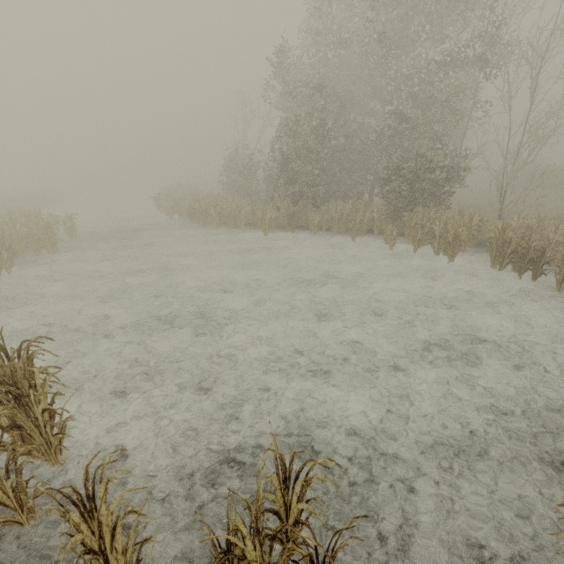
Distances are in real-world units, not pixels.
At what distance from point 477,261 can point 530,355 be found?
22.0 ft

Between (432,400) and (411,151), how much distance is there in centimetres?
1575

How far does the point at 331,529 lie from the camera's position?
11.2 feet

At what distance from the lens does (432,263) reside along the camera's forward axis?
11930mm

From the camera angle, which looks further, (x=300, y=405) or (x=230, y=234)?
(x=230, y=234)

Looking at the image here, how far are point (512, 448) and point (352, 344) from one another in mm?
3324

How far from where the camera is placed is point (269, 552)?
2.33 metres

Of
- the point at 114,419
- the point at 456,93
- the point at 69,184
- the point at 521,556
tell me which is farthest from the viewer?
the point at 69,184

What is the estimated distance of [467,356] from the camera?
6.32 meters

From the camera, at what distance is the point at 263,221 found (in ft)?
54.5

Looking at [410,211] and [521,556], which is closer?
[521,556]

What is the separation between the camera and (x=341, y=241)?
50.7 ft

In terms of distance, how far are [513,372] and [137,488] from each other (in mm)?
6890

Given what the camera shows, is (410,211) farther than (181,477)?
Yes

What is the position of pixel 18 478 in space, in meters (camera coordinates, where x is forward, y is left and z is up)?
(3.31, 3.10, -2.30)

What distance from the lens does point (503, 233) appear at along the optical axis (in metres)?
10.4

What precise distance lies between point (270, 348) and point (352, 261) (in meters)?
7.14

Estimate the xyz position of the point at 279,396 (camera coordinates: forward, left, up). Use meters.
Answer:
(5.43, 0.04, -2.20)

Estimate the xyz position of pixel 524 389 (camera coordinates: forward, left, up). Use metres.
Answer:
(5.36, -4.61, -2.05)

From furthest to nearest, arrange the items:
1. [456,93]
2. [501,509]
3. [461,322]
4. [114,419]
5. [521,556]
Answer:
[456,93]
[461,322]
[114,419]
[501,509]
[521,556]

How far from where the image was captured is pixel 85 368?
6.36 metres

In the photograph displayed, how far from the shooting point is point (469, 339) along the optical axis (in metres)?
6.89
